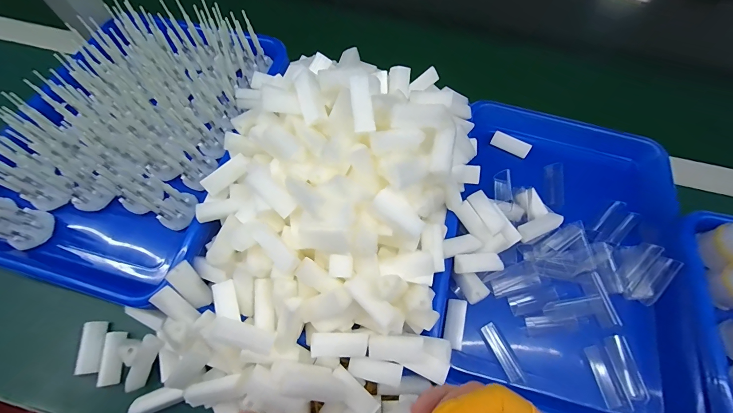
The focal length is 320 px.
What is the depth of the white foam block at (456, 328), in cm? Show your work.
Edge pixels: (459, 299), (452, 349)
Physical size: about 4.9 cm
Apparent size = sqrt((459 - 452)^2 + (349 - 299)^2) = 50 px
Distance from the camera = focal length * physical size / apparent size = 320 * 4.9 / 50 = 31.4 cm
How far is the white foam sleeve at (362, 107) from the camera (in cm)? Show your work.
Edge pixels: (358, 75), (365, 132)
Physical size: about 4.6 cm
Apparent size = sqrt((365 - 358)^2 + (132 - 75)^2) = 57 px
Distance from the camera = focal length * physical size / apparent size = 320 * 4.6 / 57 = 25.8 cm
